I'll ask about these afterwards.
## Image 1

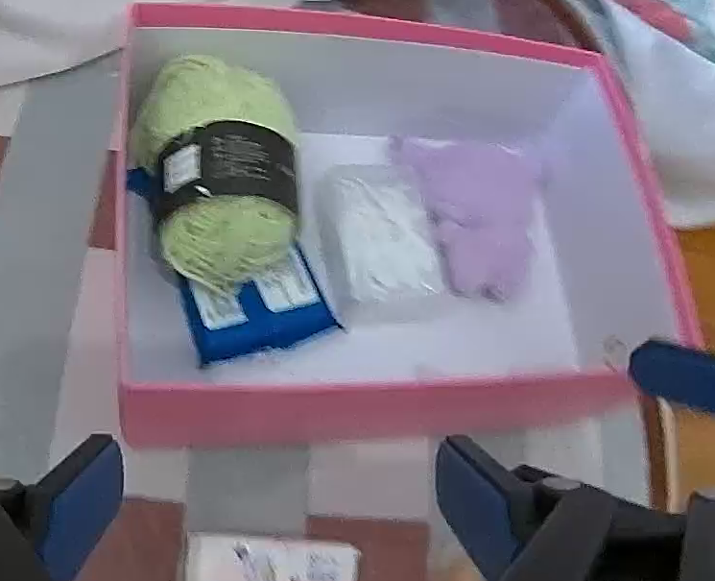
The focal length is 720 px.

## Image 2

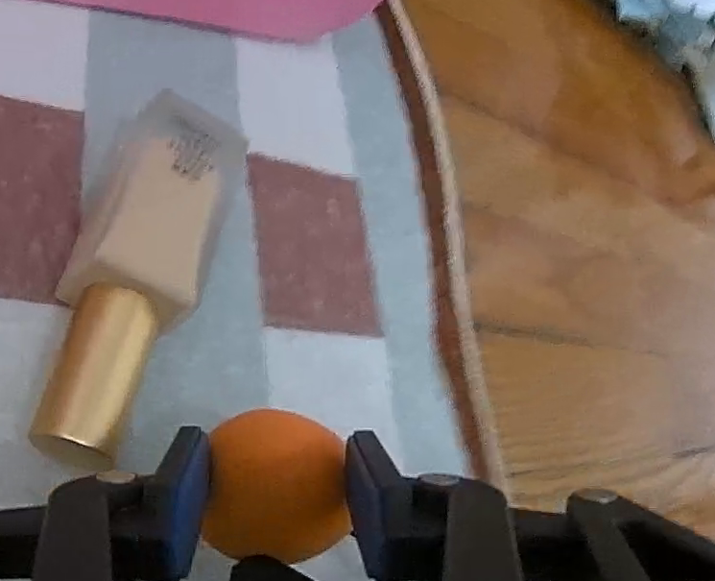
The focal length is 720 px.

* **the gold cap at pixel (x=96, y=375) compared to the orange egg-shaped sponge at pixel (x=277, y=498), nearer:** the orange egg-shaped sponge
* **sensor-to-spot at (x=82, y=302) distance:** 173 mm
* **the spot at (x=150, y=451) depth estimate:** 190 mm
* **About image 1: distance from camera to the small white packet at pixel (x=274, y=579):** 311 mm
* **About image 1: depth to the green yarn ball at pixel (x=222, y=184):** 313 mm
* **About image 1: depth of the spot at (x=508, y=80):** 413 mm
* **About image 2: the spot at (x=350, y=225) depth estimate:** 278 mm
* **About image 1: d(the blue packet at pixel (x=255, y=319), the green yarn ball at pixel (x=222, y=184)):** 82 mm
